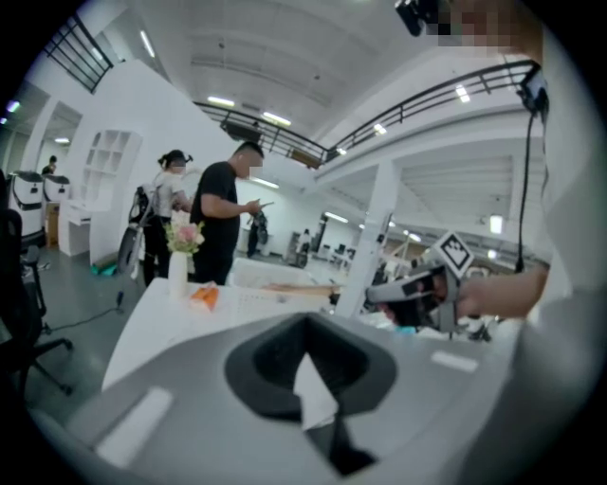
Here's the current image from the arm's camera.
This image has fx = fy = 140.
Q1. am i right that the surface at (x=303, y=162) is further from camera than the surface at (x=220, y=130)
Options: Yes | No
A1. Yes

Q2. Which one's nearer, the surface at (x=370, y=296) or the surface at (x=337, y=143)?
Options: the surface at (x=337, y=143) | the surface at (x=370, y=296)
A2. the surface at (x=370, y=296)

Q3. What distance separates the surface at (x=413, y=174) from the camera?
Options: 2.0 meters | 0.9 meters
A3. 2.0 meters

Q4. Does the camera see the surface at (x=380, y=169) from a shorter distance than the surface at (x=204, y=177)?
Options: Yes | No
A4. No

